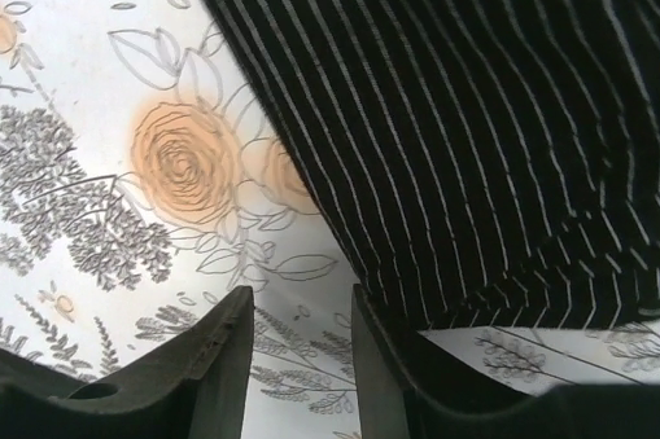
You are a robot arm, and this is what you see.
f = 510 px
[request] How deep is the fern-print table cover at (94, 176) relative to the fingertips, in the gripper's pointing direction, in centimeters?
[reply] 4.6
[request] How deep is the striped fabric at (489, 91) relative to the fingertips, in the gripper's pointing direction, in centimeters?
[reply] 2.0
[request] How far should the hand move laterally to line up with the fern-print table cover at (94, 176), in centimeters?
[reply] left 7.2
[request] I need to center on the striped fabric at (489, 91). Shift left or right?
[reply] right
